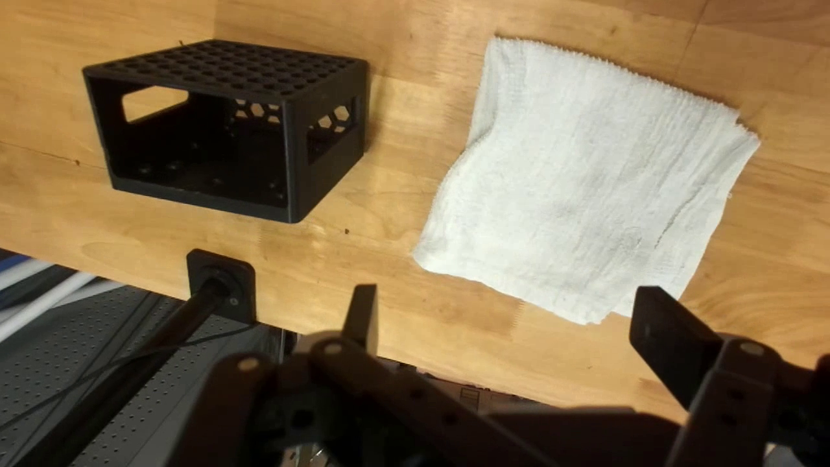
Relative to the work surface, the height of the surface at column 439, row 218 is 0.8 inches.
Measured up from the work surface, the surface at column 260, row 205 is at 5.4 inches.
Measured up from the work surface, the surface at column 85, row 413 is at 7.5 inches.
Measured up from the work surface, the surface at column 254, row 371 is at 12.3 inches.
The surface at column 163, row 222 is 0.0 inches above the work surface.
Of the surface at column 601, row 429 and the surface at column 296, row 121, the surface at column 601, row 429 is higher.
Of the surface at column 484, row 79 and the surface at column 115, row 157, the surface at column 115, row 157 is higher.
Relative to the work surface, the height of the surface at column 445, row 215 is 0.9 inches.
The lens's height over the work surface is 14.7 inches.
